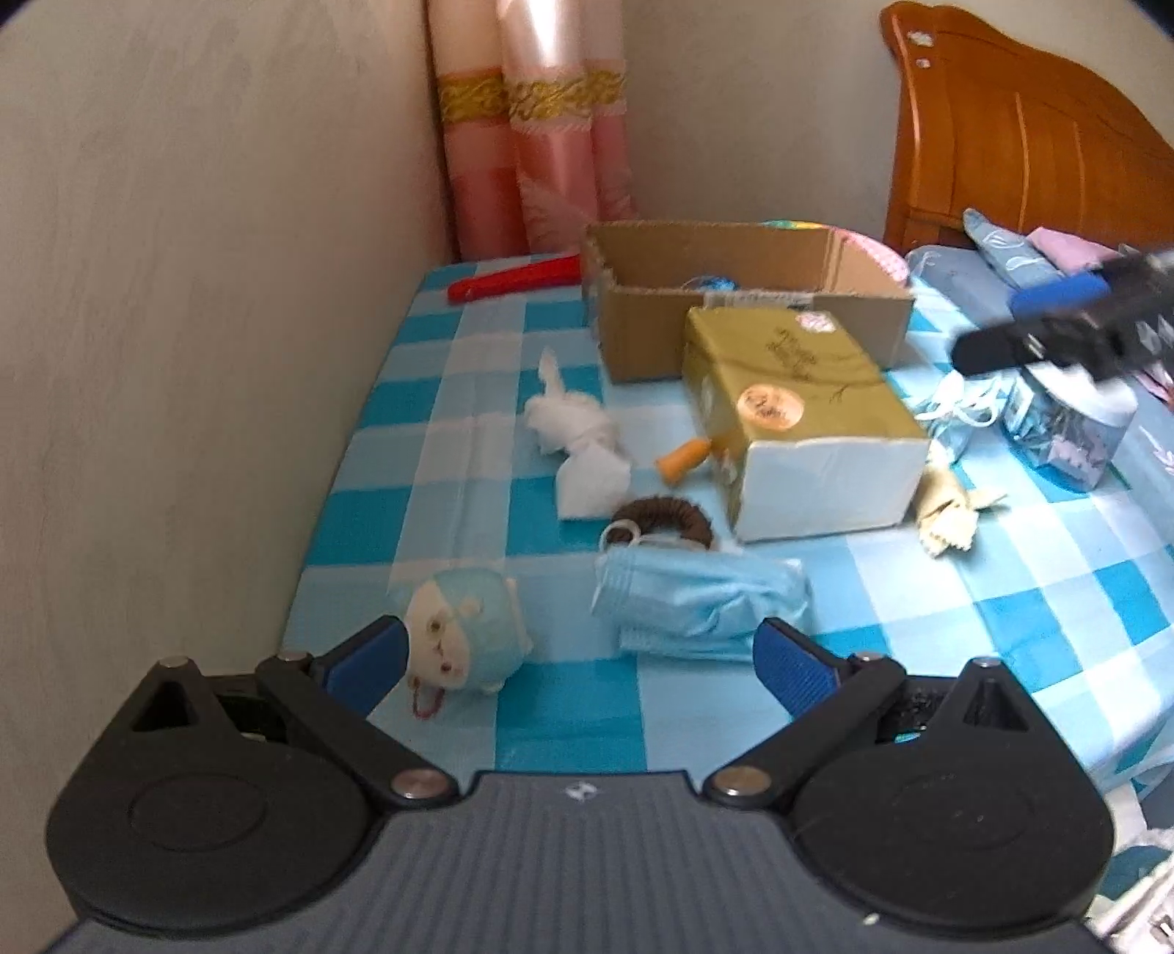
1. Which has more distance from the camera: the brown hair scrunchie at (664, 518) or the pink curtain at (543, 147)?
the pink curtain
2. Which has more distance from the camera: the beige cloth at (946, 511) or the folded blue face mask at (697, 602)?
the beige cloth
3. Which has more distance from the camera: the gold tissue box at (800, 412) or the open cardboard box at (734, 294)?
the open cardboard box
